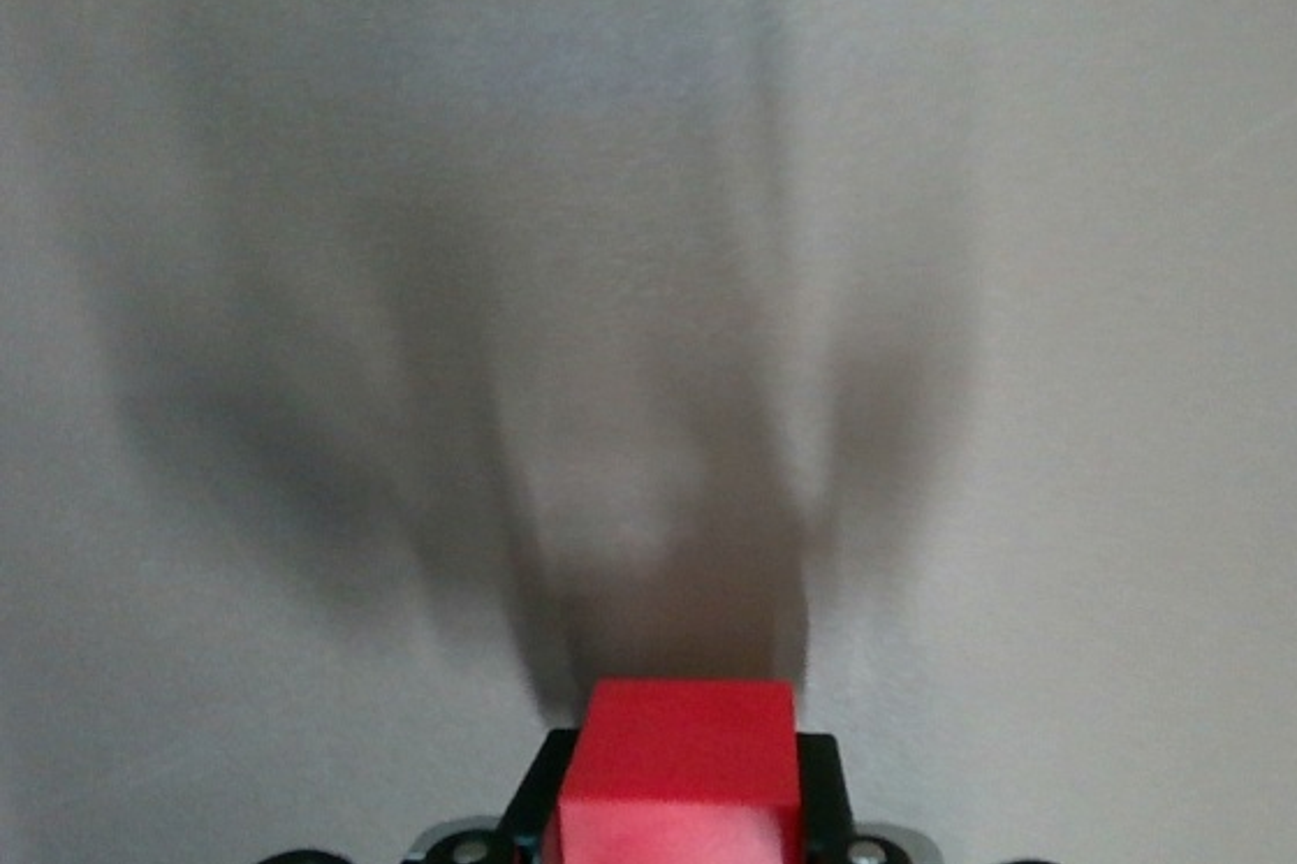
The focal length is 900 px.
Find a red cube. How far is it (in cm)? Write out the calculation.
Location: (682, 807)
Edge pixels: (561, 836), (797, 836)
Apparent span = 797 - 561 = 236 px
True span: about 3.4 cm
Distance from the camera = focal length * true span / apparent span = 900 * 3.4 / 236 = 13.0 cm
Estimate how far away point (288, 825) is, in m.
0.17
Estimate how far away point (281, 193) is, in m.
0.14
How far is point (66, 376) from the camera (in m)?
0.14
